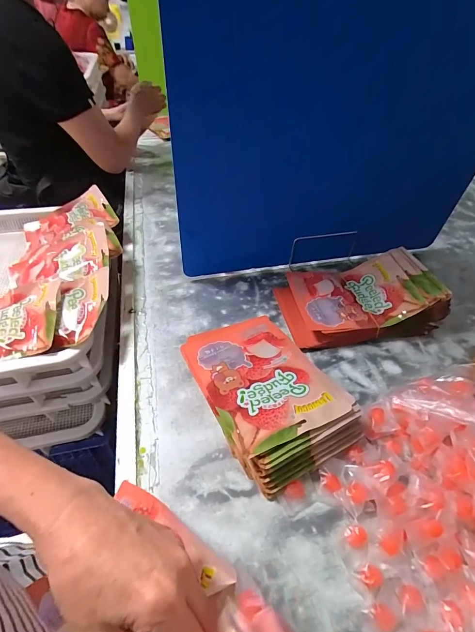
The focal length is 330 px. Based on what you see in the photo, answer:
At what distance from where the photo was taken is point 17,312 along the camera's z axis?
533 millimetres

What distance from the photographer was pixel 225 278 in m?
0.702

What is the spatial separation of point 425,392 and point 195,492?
328 mm

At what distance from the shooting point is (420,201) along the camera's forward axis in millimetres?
663

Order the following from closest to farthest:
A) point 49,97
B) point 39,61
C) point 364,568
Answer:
1. point 364,568
2. point 39,61
3. point 49,97

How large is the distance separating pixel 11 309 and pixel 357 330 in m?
0.579

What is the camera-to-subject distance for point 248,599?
0.734ft

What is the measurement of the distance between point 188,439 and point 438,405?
32.4 cm

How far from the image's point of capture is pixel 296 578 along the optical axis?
1.130 ft

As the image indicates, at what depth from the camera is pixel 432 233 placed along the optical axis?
0.750 m

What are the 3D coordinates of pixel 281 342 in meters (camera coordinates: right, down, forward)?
(0.071, 0.043, 0.521)

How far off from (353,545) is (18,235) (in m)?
0.901

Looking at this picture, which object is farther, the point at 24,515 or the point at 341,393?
the point at 341,393

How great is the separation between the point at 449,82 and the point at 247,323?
469mm

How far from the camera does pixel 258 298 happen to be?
0.652 metres

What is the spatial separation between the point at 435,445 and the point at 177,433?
13.11 inches

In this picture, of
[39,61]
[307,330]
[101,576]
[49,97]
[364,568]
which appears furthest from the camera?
[49,97]

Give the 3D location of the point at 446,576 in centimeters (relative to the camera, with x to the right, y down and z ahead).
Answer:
(21.5, 26.9, 33.6)

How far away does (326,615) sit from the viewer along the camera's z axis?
12.83 inches

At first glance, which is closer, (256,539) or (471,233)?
(256,539)

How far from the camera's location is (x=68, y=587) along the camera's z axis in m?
0.189

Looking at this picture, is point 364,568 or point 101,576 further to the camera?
point 364,568

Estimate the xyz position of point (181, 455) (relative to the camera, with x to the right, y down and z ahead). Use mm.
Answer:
(-74, 184, 430)
